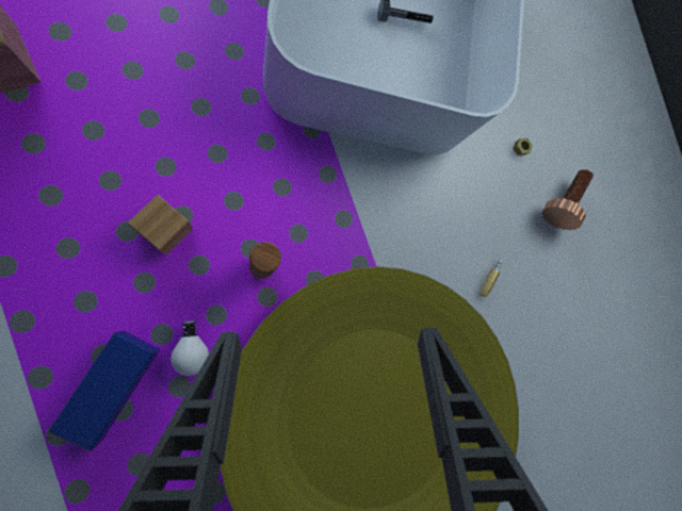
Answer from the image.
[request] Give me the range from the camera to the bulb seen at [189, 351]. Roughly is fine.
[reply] Approximately 0.30 meters
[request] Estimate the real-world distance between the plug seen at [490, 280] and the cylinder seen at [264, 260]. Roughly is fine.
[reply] Approximately 0.23 meters
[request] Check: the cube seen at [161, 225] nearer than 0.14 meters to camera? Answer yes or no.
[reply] No
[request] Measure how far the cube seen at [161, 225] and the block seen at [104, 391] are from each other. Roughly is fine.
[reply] Approximately 0.13 meters
